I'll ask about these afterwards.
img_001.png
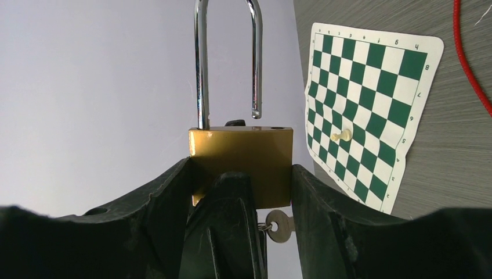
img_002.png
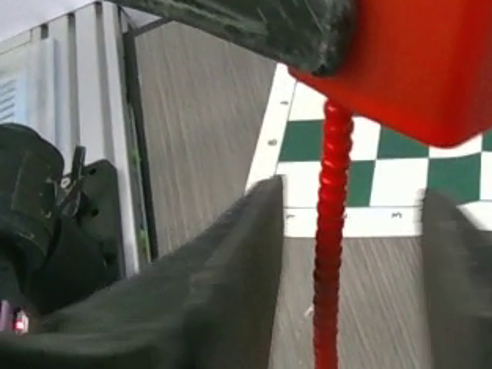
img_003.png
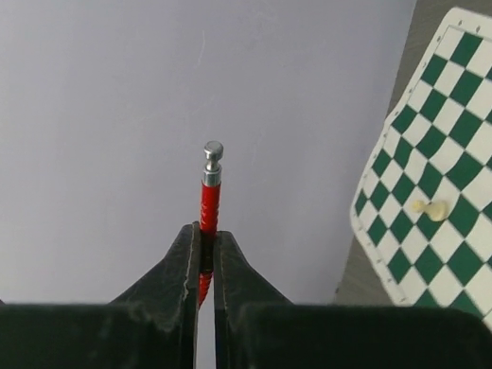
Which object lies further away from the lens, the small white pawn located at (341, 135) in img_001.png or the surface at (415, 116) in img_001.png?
the small white pawn located at (341, 135) in img_001.png
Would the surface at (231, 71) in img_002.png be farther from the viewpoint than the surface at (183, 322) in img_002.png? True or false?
true
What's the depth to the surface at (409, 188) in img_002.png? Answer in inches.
17.4 in
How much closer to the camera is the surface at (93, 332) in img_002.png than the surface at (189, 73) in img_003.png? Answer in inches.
22.5 in
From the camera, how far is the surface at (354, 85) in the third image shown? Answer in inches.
28.2 in
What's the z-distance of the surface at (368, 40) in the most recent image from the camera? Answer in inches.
28.0 in
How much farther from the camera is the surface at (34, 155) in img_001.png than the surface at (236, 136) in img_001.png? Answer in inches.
18.1 in
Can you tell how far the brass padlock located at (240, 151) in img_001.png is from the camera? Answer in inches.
5.3 in
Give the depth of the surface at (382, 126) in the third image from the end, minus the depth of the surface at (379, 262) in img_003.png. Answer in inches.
-6.5 in
